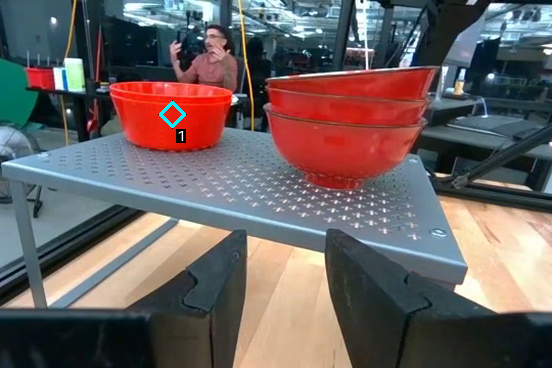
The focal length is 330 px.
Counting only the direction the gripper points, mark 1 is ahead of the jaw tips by 21.5 centimeters.
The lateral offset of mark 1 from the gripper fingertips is 9.1 centimeters left.
